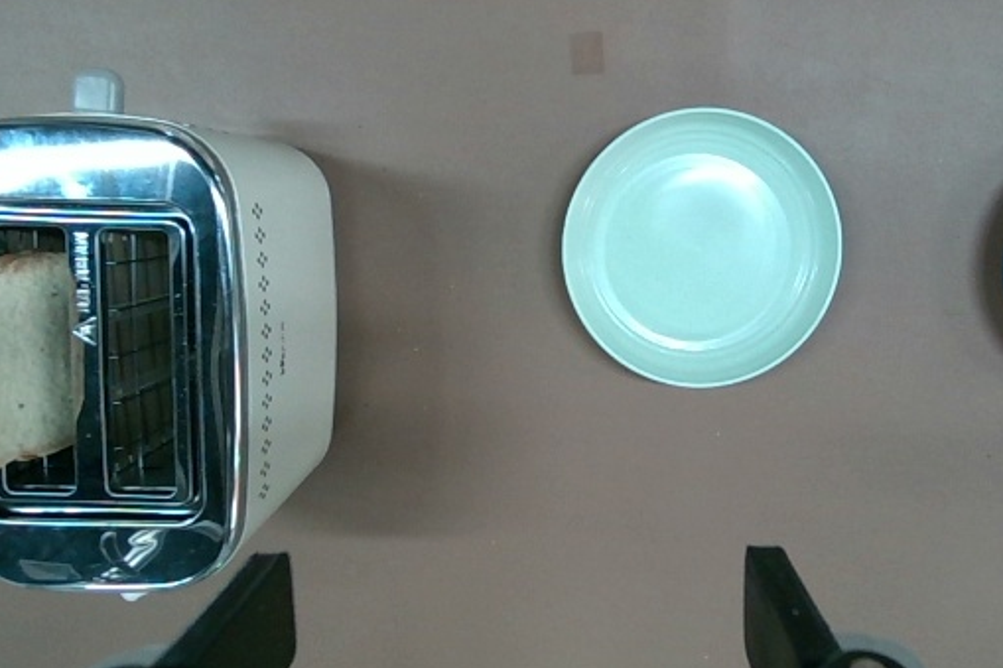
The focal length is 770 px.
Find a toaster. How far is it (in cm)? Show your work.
Pixel: (196, 231)
Edges: (127, 115), (150, 589)
Span in the image = √((150 − 127)² + (589 − 115)²) = 475 px
Real span ≈ 24.6 cm
Depth = focal length × real span / span in the image = 770 × 24.6 / 475 = 39.9 cm
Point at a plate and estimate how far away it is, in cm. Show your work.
Pixel: (704, 221)
Edges: (562, 248), (840, 248)
Span in the image = 840 − 562 = 278 px
Real span ≈ 20.0 cm
Depth = focal length × real span / span in the image = 770 × 20.0 / 278 = 55.4 cm
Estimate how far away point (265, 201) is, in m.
0.425
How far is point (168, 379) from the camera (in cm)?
43.2
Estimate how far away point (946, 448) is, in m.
0.585
